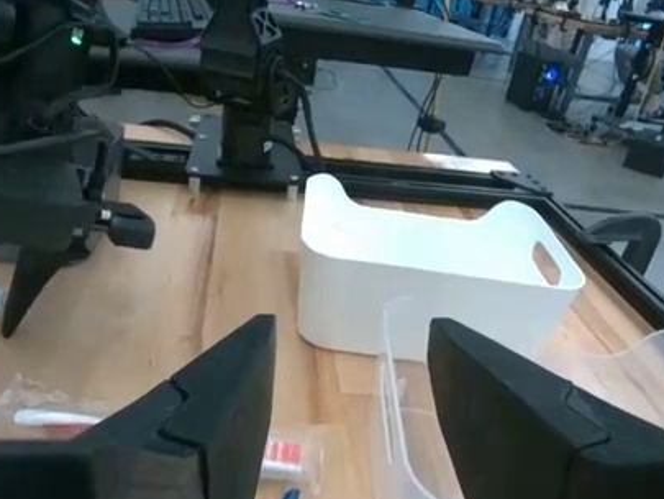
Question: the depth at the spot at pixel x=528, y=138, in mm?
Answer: 3905 millimetres.

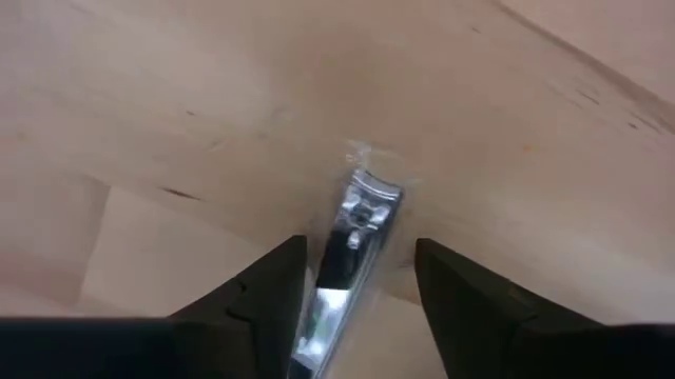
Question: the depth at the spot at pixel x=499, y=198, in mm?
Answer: 107 millimetres.

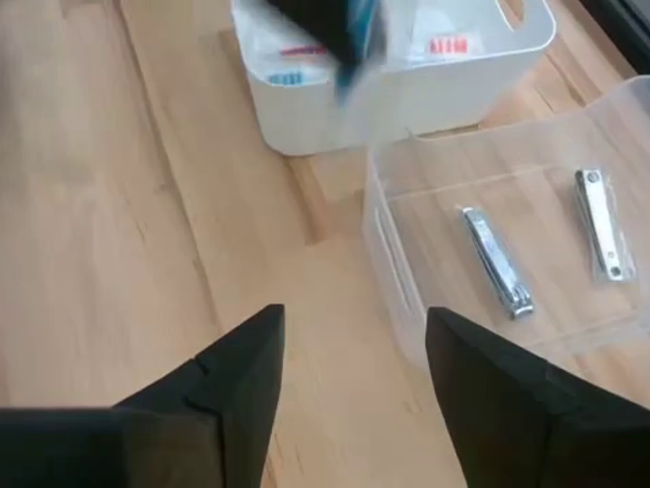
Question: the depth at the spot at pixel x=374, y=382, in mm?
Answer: 264 millimetres.

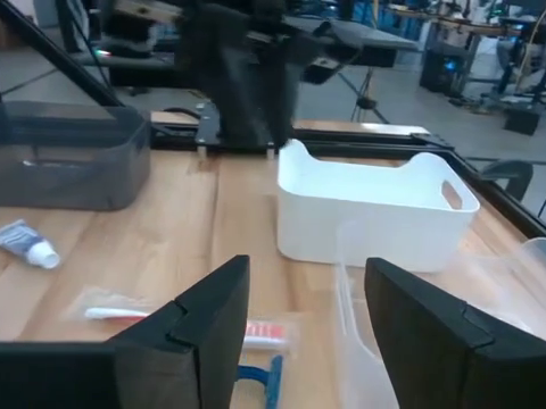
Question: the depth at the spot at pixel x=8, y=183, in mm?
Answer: 410 millimetres.

